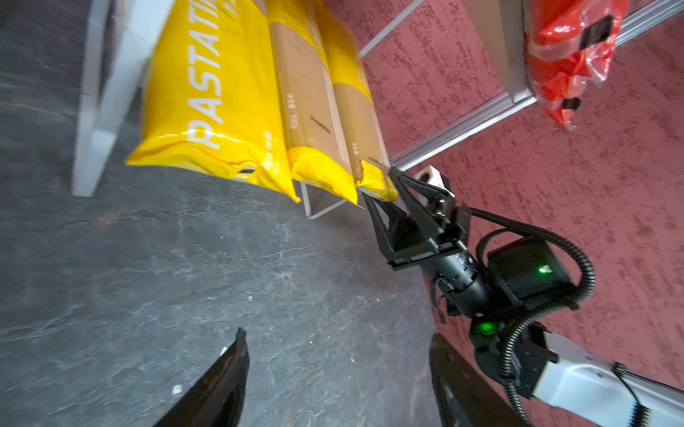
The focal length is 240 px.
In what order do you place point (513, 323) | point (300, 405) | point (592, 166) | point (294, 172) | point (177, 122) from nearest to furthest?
point (177, 122) → point (294, 172) → point (513, 323) → point (300, 405) → point (592, 166)

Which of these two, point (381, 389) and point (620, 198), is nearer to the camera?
point (381, 389)

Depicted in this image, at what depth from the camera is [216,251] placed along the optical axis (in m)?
0.290

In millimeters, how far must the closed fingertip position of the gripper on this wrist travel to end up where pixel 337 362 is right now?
323

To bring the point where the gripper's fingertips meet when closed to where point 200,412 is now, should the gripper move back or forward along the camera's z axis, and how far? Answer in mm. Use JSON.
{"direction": "back", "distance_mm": 32}

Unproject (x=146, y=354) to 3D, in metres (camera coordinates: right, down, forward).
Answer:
(-0.172, 0.119, 0.214)

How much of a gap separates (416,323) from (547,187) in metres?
0.474

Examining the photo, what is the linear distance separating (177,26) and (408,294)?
62.8cm

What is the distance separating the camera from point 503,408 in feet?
0.200

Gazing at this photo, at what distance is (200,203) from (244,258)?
0.084 meters

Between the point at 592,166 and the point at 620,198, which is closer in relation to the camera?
the point at 620,198

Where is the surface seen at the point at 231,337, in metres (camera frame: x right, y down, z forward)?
(-0.122, 0.132, 0.270)

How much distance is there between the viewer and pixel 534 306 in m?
0.256

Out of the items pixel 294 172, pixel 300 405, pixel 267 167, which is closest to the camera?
pixel 267 167

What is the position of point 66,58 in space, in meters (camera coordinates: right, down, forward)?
(-0.277, -0.146, 0.243)

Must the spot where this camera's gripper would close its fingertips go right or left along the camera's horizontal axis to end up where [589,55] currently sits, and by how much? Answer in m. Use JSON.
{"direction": "right", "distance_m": 0.144}

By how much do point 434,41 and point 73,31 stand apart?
0.588 meters

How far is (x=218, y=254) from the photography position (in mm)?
291

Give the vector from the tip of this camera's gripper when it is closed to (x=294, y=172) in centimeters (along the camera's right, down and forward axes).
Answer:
(-3.2, -7.7, 7.7)

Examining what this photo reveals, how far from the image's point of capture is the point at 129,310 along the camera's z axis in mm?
214

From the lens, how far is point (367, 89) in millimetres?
338

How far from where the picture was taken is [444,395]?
8.3 centimetres

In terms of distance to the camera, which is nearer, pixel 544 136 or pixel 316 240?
pixel 316 240

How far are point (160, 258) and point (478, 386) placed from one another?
28.5 centimetres

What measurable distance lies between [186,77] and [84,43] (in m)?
0.268

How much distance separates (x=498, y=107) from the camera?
715 mm

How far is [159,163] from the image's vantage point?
0.378 feet
